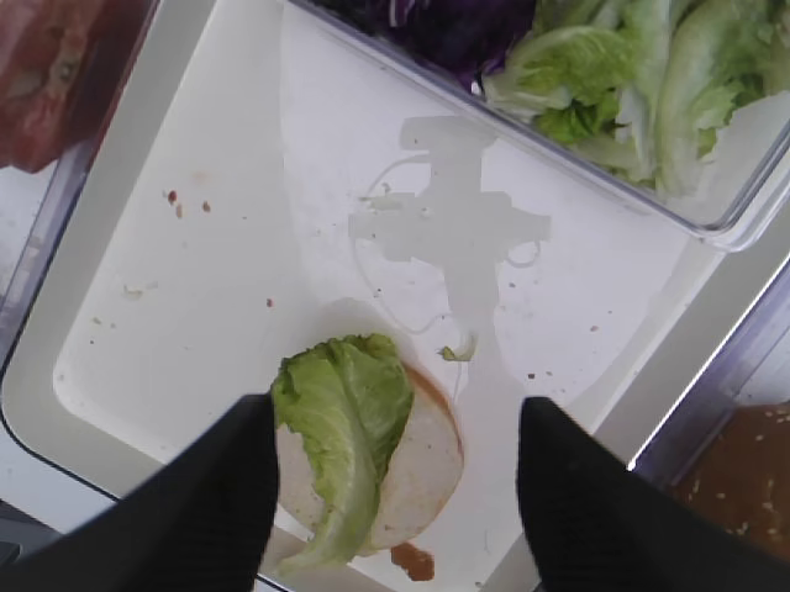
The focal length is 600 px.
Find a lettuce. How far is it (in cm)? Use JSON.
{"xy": [343, 394], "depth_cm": 24.2}
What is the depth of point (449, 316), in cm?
26.8
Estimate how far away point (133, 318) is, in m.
0.282
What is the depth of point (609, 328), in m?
0.263
